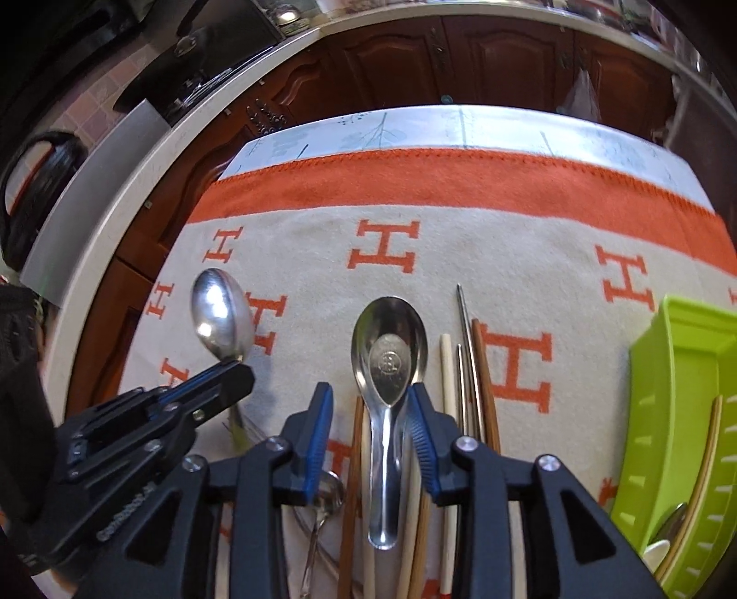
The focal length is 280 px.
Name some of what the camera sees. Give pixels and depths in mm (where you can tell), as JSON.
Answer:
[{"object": "short steel soup spoon", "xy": [388, 356], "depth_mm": 138}, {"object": "green utensil tray", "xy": [681, 414]}]

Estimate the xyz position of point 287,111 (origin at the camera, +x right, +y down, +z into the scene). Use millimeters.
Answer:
(-197, -496, 522)

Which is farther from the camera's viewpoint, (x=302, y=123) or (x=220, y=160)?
(x=302, y=123)

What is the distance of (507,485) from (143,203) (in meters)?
0.491

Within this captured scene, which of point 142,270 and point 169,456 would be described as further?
point 142,270

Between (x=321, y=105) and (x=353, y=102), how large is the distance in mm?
185

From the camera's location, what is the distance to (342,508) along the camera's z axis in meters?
0.131

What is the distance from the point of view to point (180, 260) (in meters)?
0.275

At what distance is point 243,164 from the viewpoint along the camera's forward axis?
0.328 metres

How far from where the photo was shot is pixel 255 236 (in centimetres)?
24.0

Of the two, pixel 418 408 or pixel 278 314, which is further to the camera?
pixel 278 314

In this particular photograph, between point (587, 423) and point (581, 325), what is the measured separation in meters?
0.056

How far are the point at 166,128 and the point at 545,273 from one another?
1.892 ft

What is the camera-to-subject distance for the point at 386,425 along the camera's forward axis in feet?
0.427

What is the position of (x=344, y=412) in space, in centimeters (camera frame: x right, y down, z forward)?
(-1.4, 5.4, 15.4)

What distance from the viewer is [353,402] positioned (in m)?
0.155

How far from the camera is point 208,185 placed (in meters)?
0.407

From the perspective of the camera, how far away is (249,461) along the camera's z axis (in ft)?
0.225
